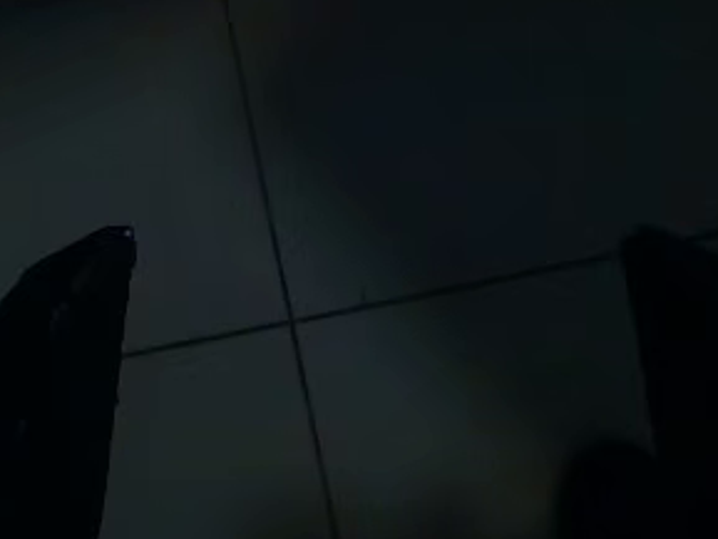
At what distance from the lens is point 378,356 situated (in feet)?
2.173

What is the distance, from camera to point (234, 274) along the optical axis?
0.672 m

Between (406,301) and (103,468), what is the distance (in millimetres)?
562

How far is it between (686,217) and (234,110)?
0.302m

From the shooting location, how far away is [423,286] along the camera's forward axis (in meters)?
0.657

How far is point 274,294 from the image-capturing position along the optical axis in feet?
2.196

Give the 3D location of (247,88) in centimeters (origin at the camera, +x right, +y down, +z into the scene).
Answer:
(-7.6, -12.3, 66.8)

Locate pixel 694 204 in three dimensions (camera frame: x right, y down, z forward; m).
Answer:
(0.210, -0.041, 0.636)

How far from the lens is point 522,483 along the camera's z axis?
0.656 metres

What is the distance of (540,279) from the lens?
0.650 m

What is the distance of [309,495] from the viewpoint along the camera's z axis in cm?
67.0

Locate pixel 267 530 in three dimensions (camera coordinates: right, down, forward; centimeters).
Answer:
(-6.1, 16.9, 67.4)

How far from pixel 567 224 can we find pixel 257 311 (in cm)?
21.0

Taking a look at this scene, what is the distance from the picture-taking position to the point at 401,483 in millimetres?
664

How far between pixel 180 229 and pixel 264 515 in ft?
0.642

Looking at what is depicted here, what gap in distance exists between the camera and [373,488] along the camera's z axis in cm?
66.6
